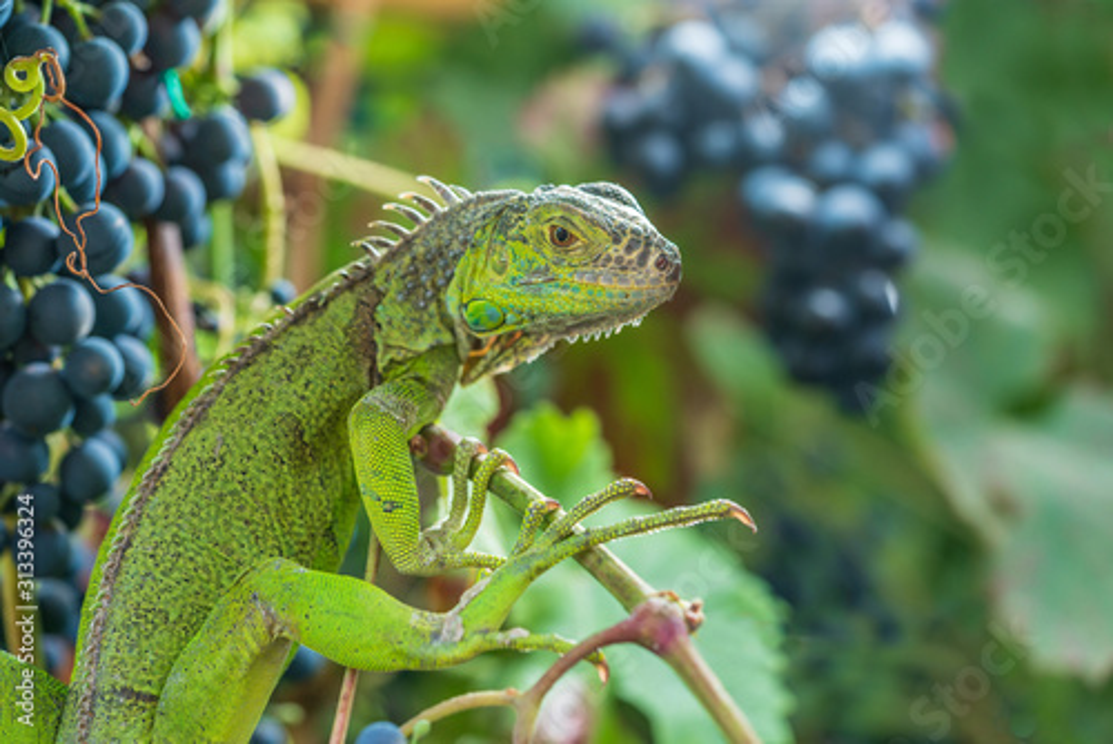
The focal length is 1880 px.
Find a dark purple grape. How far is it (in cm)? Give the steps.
Location: (101, 239)
Edges: (63, 259), (127, 221)
Apparent span = sqrt((127 - 63)^2 + (259 - 221)^2) = 74 px
Actual span: about 1.5 cm
Depth = focal length * actual span / apparent span = 1880 * 1.5 / 74 = 38.1 cm
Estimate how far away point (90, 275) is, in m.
0.39
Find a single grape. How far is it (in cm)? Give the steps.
Location: (96, 74)
Edges: (87, 108), (105, 38)
Apparent span = sqrt((105 - 87)^2 + (108 - 38)^2) = 72 px
Actual span: about 1.5 cm
Depth = focal length * actual span / apparent span = 1880 * 1.5 / 72 = 39.2 cm
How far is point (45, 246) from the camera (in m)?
0.39
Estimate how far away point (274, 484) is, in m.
0.39
